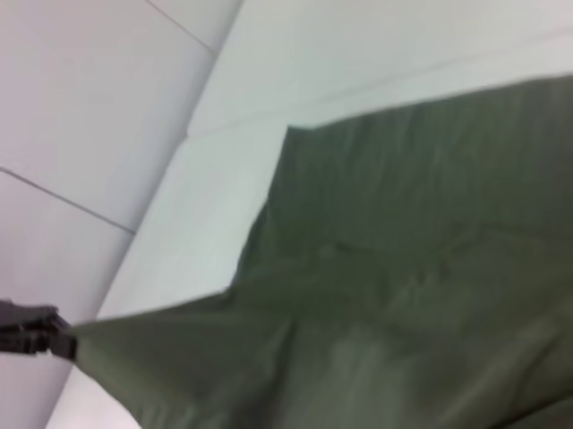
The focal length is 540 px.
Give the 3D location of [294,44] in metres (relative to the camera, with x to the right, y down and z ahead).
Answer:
(0.003, -0.265, 0.835)

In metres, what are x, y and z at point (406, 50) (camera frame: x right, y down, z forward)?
(0.127, -0.185, 0.607)

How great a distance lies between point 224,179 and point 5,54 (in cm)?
40.1

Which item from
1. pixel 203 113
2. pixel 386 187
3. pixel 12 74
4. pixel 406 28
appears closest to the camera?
pixel 386 187

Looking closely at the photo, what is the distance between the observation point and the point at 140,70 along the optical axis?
3.227ft

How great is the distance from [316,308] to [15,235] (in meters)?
0.592

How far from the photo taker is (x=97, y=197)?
938 mm

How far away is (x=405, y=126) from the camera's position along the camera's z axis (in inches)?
21.52

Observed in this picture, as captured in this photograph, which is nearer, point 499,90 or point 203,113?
point 499,90

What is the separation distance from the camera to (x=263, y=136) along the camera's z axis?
0.767 metres

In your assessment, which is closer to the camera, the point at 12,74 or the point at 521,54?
the point at 521,54

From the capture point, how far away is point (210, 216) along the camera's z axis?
77.2 cm

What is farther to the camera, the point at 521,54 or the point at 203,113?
the point at 203,113

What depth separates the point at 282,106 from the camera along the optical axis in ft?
2.515

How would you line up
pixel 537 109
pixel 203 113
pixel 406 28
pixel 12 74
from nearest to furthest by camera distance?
pixel 537 109, pixel 406 28, pixel 12 74, pixel 203 113

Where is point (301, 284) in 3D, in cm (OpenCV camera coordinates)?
(0.9, 6.6, 52.3)

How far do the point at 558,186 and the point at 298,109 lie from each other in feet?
1.322

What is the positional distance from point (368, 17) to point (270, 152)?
21.4 cm

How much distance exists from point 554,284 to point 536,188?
3.17 inches

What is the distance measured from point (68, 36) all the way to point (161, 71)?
0.167m

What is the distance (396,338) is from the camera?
40.9 centimetres

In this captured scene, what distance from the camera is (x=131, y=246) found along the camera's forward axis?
3.106 ft

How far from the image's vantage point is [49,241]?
0.893 meters
